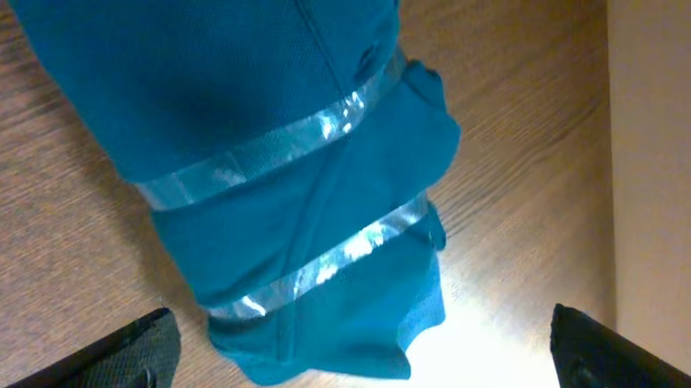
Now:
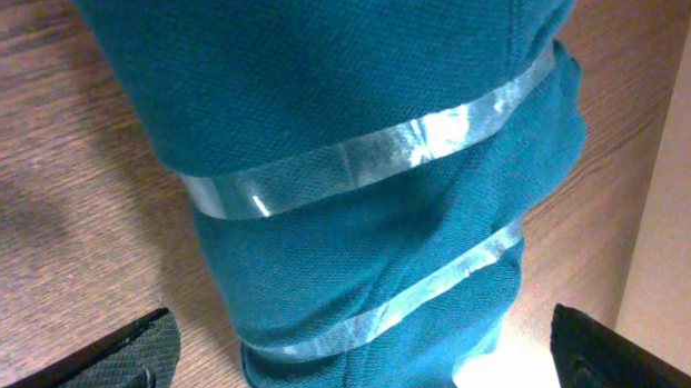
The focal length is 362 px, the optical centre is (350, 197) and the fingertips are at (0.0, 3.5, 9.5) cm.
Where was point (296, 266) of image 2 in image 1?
[221, 240]
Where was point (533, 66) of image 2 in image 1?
[368, 84]
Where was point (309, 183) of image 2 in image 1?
[215, 179]
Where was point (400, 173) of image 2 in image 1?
[278, 167]
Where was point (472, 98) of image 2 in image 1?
[317, 110]
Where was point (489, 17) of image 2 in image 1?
[307, 58]
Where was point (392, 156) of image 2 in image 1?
[269, 155]
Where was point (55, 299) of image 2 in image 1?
[67, 286]
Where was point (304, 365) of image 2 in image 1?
[247, 321]
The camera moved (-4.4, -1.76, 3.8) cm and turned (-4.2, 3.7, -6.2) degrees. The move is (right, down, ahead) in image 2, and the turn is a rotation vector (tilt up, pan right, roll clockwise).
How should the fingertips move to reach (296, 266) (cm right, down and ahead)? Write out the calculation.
Same point in image 1: (221, 240)
Lens distortion: small
Corrected for the turn = (221, 240) rotated by (4.2, -3.7, 6.2) degrees = (192, 198)
Disparity in x = 192 - 296 = -104 px
Pixels from centre = 192 - 350 = -158 px
Depth = (focal length × move right - pixels from centre × move ahead) / disparity = (362 × (-4.4) - (-158) × 3.8) / (-104) = (-1592.8 - (-600.4)) / (-104) = -992.4 / (-104) = 9.5 cm
Right of the camera = (x - centre x) × depth / focal length = (296 - 350) × 9.5 / 362 = -1.4 cm
Down from the camera = (y - centre y) × depth / focal length = (266 - 197) × 9.5 / 362 = 1.8 cm
Offset = (right, down, depth) - fingertips = (-1.4, 1.8, 9.5) - (0.0, 3.5, 9.5) = (-1.4, -1.7, 0.0) cm
Would closing now pinch that exact spot? maybe
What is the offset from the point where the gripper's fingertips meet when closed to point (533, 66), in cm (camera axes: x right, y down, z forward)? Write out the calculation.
Same point in image 1: (368, 84)
Lens distortion: small
Corrected for the turn = (368, 84) rotated by (4.2, -3.7, 6.2) degrees = (359, 56)
Disparity in x = 359 - 533 = -174 px
Pixels from centre = 359 - 350 = 9 px
Depth = (focal length × move right - pixels from centre × move ahead) / disparity = (362 × (-4.4) - 9 × 3.8) / (-174) = (-1592.8 - 34.2) / (-174) = -1627 / (-174) = 9.4 cm
Right of the camera = (x - centre x) × depth / focal length = (533 - 350) × 9.4 / 362 = 4.8 cm
Down from the camera = (y - centre y) × depth / focal length = (66 - 197) × 9.4 / 362 = -3.4 cm
Offset = (right, down, depth) - fingertips = (4.8, -3.4, 9.4) - (0.0, 3.5, 9.5) = (4.8, -6.9, -0.1) cm
Would closing now pinch that exact spot? no
